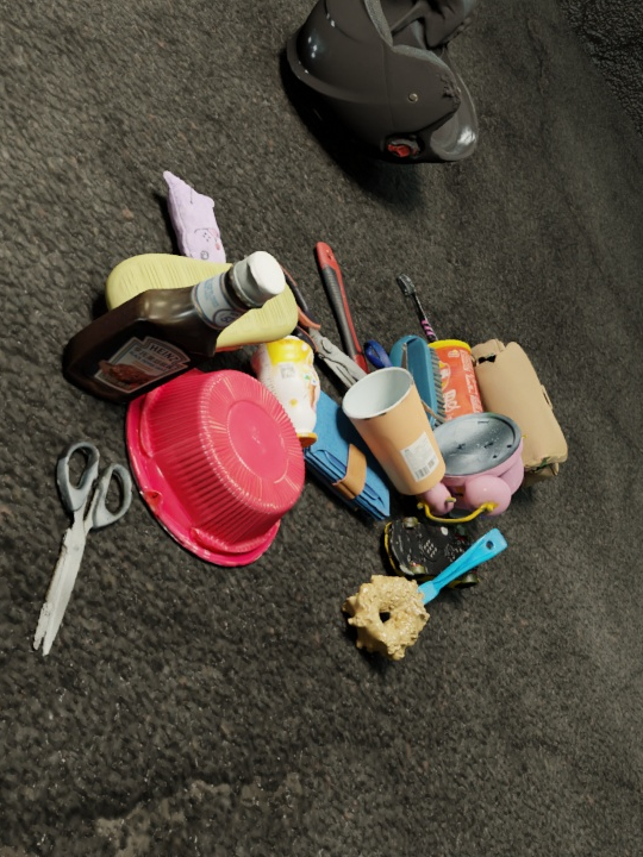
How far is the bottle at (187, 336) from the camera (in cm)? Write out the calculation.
Edges: (66, 379), (281, 266)
True size parallel to the image plane ~ 19.0 cm
Size in pixels = sqrt((281 - 66)**2 + (379 - 266)**2) = 243 px
Focal length ~ 1090 px
Depth = focal length * true size / size in pixels = 1090 * 19.0 / 243 = 85.2 cm
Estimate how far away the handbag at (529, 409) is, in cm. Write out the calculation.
Edges: (485, 341), (554, 474)
True size parallel to the image plane ~ 20.0 cm
Size in pixels = sqrt((554 - 485)**2 + (474 - 341)**2) = 150 px
Depth = focal length * true size / size in pixels = 1090 * 20.0 / 150 = 145.3 cm
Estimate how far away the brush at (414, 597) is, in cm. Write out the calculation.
Edges: (494, 529), (377, 653)
True size parallel to the image plane ~ 17.6 cm
Size in pixels = sqrt((494 - 377)**2 + (653 - 529)**2) = 170 px
Depth = focal length * true size / size in pixels = 1090 * 17.6 / 170 = 112.8 cm
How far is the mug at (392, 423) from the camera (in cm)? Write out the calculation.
Edges: (364, 376), (437, 484)
True size parallel to the image plane ~ 13.7 cm
Size in pixels = sqrt((437 - 364)**2 + (484 - 376)**2) = 130 px
Depth = focal length * true size / size in pixels = 1090 * 13.7 / 130 = 114.9 cm
